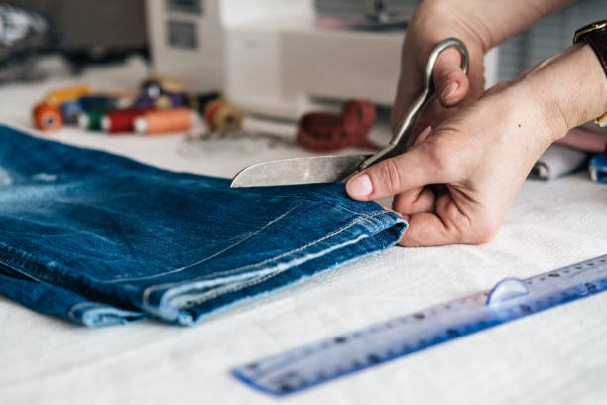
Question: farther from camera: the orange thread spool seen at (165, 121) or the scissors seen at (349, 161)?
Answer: The farther one is the orange thread spool.

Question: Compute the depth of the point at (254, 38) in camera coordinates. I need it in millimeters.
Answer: It's roughly 1083 millimeters from the lens.

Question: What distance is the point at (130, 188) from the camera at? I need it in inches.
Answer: Around 27.4 inches.

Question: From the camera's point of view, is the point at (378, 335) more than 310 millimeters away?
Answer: Yes.

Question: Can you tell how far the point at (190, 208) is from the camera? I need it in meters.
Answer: Somewhere near 0.642 meters.

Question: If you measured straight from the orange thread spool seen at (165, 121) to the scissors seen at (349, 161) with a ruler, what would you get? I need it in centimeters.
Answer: approx 40.5 centimeters

